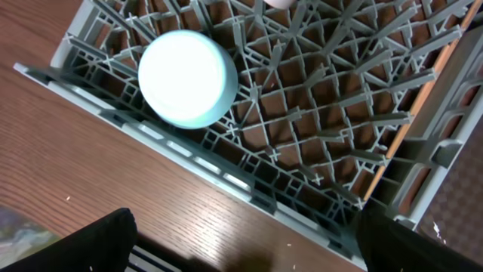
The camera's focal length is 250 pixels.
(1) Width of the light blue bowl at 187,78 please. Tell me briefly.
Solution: Measured across, the light blue bowl at 187,78 comes to 11.3 cm.
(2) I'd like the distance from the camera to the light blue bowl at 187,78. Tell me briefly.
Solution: From the viewpoint of this photo, the light blue bowl at 187,78 is 26.5 cm away.
